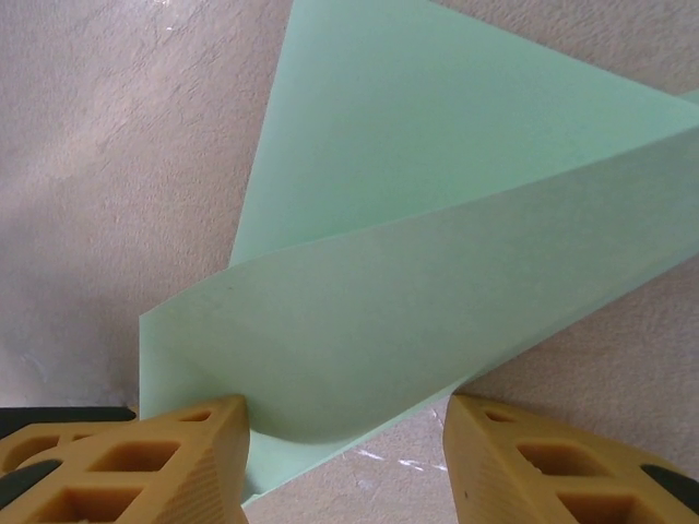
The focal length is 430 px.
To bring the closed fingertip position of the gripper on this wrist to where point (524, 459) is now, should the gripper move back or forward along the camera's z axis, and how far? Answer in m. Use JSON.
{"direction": "back", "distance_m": 0.028}

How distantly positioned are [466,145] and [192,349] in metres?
0.07

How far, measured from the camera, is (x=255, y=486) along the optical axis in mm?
111

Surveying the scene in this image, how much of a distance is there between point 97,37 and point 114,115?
0.02 metres

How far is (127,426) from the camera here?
76 mm

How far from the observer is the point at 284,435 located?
3.75 inches

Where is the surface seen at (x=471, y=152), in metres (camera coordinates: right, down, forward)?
(0.020, -0.017, 0.069)

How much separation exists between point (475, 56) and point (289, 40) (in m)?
0.03

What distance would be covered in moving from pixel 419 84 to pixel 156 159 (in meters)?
0.07

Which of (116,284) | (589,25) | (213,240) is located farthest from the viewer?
(116,284)

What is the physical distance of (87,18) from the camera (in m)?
0.10

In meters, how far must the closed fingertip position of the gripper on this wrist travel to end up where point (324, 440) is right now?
0.009

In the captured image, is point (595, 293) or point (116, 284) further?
point (116, 284)

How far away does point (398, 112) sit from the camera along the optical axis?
0.237 feet

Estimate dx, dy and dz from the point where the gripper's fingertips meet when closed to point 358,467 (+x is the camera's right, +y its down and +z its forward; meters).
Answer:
(0.002, 0.019, 0.015)

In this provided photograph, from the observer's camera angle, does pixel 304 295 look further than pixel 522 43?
Yes

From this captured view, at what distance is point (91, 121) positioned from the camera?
0.346 ft

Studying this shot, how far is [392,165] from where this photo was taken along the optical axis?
75 mm

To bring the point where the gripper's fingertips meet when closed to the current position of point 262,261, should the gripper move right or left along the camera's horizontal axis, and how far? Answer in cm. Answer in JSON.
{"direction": "left", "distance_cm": 1.8}

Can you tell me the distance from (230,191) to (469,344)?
0.06 meters

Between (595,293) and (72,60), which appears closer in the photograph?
(595,293)

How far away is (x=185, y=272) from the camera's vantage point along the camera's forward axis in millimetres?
110

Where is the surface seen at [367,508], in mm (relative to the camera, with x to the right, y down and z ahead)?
(5, 65, 112)

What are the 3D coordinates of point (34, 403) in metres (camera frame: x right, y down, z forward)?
(-0.123, 0.057, 0.168)

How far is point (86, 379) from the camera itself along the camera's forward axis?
14.7 centimetres

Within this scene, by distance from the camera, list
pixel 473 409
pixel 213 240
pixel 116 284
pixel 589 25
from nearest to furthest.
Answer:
1. pixel 589 25
2. pixel 473 409
3. pixel 213 240
4. pixel 116 284
